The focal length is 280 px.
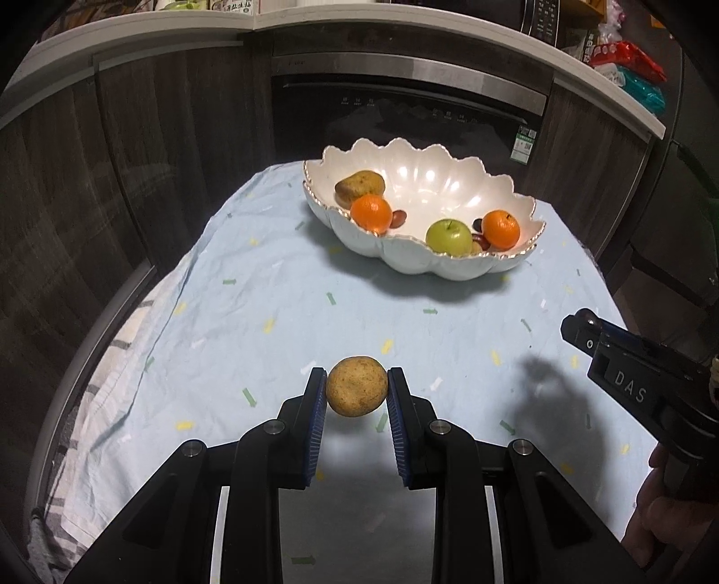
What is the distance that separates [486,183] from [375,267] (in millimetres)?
229

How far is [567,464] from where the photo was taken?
0.14 metres

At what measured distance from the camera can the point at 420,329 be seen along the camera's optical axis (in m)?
0.23

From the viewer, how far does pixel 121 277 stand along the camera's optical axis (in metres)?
0.30

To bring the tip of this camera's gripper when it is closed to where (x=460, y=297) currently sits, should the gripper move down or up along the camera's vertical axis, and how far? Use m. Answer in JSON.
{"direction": "up", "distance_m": 0.042}

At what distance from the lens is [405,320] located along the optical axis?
9.25 inches

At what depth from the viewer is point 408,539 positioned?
121mm

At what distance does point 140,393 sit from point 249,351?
10.4 cm

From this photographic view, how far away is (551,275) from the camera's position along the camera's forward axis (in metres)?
0.29

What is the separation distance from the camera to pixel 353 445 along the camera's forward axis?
16.3 centimetres

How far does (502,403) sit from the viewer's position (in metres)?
0.18

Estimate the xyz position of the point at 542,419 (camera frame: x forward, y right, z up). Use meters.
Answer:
(0.172, 0.150, -0.092)

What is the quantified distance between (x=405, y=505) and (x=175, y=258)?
492 mm

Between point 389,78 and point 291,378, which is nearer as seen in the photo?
point 291,378

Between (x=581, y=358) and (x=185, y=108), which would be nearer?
(x=581, y=358)

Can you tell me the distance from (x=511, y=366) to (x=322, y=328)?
16.4 cm

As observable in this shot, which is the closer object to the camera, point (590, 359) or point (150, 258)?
point (590, 359)

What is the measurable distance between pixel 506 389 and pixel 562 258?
250 mm

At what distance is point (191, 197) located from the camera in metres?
0.41

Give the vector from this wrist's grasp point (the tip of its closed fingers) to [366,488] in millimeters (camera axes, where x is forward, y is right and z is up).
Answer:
(13, 7, -79)

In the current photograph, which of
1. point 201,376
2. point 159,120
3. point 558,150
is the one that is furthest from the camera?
point 558,150

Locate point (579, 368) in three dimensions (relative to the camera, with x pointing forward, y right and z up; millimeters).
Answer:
(201, 219, -62)

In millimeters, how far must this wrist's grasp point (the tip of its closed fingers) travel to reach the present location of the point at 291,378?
80

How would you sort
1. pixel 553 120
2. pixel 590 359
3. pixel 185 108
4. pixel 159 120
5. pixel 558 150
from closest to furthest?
1. pixel 590 359
2. pixel 159 120
3. pixel 185 108
4. pixel 553 120
5. pixel 558 150

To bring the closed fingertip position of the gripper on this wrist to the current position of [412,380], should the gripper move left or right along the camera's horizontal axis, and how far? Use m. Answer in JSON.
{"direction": "right", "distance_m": 0.042}

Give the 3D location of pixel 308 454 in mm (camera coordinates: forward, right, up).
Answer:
(69, -13, -42)

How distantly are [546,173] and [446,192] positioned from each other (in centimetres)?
33.7
